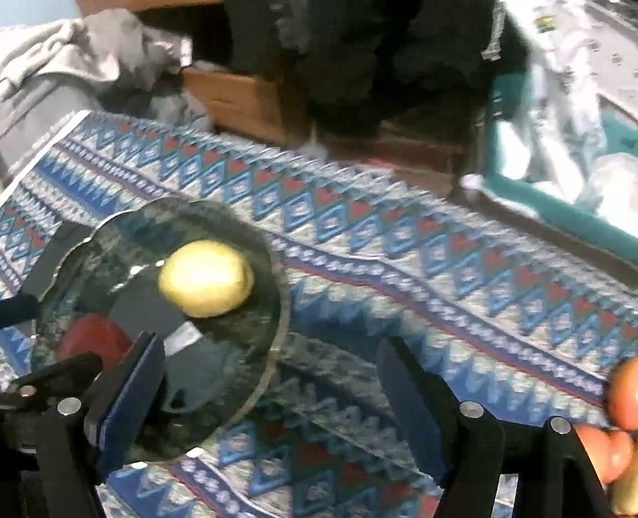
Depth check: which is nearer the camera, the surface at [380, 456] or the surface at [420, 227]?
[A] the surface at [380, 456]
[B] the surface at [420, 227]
A
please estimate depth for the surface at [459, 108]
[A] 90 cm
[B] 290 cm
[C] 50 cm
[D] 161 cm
C
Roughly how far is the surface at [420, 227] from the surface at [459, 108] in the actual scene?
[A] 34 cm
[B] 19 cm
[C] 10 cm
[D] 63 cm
A
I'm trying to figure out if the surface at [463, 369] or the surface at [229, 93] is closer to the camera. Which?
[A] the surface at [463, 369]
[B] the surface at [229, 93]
A
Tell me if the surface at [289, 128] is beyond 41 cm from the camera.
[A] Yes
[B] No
A
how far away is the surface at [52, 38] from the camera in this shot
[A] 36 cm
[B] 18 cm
A
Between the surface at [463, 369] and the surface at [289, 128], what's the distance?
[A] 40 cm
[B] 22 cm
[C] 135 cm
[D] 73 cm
D
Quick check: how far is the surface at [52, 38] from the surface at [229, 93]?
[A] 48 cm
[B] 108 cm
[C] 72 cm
A
